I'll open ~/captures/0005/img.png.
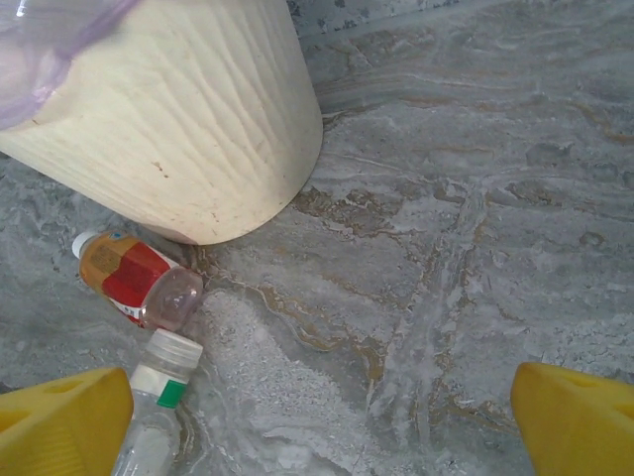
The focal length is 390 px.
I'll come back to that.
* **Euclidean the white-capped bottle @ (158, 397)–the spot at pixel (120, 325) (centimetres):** 12
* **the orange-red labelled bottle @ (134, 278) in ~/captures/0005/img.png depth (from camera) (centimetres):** 30
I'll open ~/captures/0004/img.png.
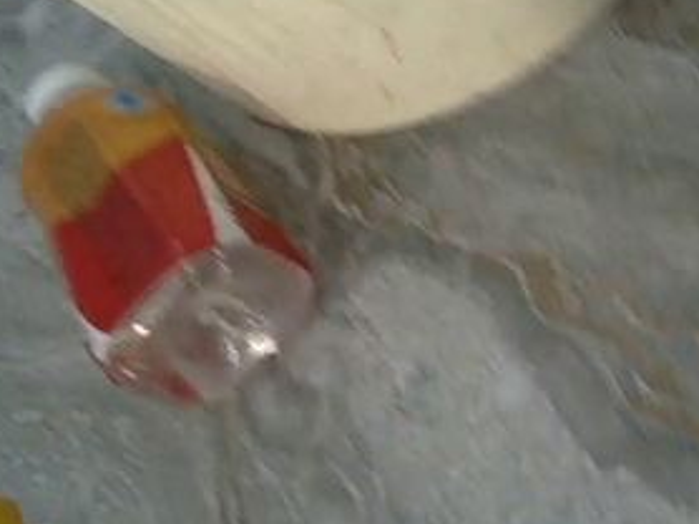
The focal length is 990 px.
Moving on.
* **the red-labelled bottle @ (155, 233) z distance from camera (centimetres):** 28
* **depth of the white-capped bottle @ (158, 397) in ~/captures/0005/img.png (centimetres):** 27
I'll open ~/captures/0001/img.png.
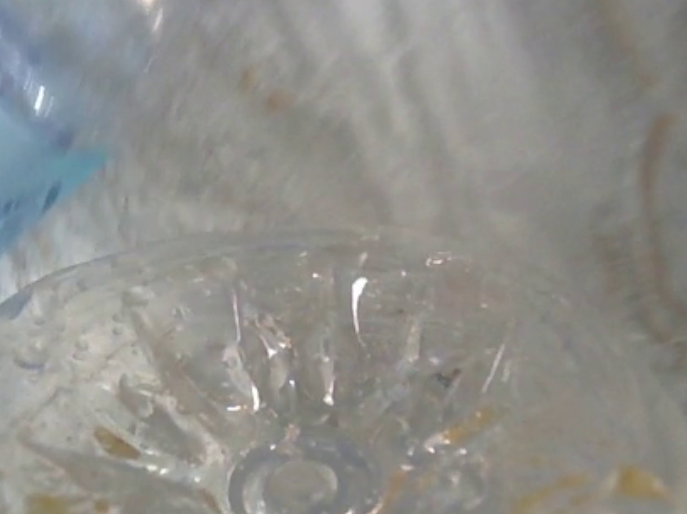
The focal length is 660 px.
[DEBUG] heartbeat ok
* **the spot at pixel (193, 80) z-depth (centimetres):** 14
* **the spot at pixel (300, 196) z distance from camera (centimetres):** 15
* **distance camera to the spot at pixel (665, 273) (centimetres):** 16
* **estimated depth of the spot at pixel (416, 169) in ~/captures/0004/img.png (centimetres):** 32
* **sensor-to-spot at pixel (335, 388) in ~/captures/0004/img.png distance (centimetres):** 30
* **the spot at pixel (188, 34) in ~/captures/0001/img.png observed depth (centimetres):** 14
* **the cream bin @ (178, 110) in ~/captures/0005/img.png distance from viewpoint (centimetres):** 22
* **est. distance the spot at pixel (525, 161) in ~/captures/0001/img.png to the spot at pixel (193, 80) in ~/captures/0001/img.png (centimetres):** 8
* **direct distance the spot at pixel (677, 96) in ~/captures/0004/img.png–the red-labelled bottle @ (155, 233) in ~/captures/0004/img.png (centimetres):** 15
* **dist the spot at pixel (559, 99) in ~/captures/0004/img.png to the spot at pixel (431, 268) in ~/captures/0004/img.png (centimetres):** 7
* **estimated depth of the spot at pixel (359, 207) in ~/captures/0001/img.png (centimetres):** 15
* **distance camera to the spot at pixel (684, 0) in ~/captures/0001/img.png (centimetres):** 15
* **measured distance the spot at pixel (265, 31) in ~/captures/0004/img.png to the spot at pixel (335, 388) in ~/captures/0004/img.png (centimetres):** 11
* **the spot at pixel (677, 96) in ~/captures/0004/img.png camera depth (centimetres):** 28
